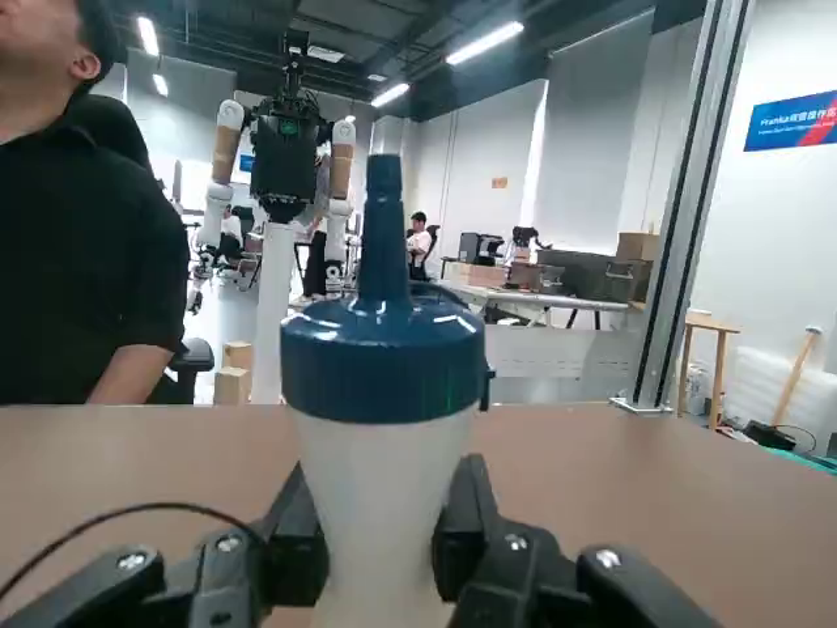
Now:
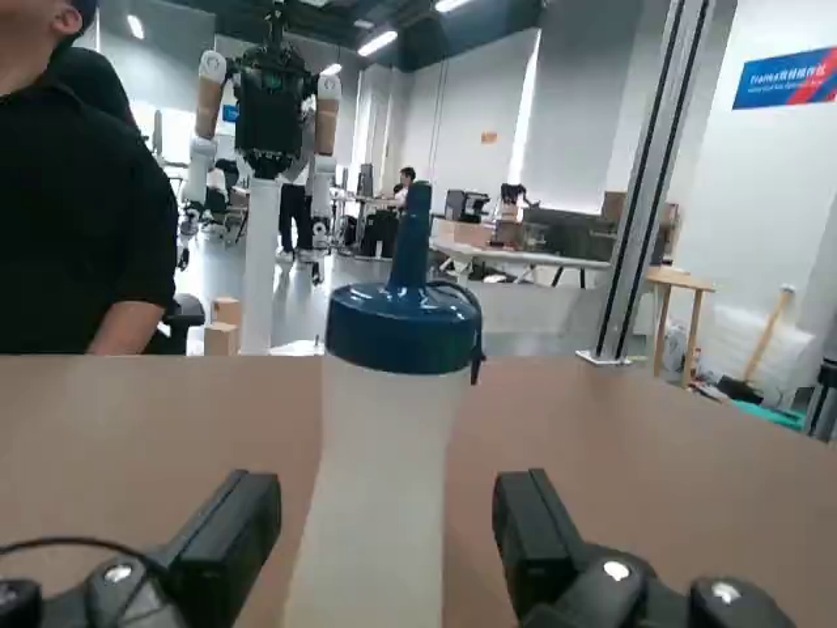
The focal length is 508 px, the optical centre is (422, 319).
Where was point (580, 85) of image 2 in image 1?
[588, 131]
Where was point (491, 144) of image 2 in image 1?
[501, 189]
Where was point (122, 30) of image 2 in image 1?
[147, 88]
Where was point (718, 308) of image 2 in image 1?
[742, 349]
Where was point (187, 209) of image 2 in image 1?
[201, 254]
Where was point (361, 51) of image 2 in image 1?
[374, 103]
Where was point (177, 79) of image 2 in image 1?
[197, 132]
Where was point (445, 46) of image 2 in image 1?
[455, 97]
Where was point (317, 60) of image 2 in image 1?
[331, 111]
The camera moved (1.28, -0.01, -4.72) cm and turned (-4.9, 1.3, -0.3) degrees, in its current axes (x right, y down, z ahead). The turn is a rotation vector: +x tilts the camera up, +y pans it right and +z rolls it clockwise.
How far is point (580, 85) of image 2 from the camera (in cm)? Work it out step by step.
Same point in image 1: (588, 131)
Lens distortion: small
With the camera's turn undone = (588, 131) rotated by (4.9, -1.3, 0.3) degrees = (582, 82)
Shift in y = 82 - 85 = -3 px, too small to triangulate
Estimated depth ≈ 498.9 cm
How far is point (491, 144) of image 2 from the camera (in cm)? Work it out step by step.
Same point in image 1: (501, 189)
Lens distortion: small
With the camera's turn undone = (501, 189) rotated by (4.9, -1.3, 0.3) degrees = (492, 142)
Shift in y = 142 - 144 = -2 px, too small to triangulate
Estimated depth ≈ 601.1 cm
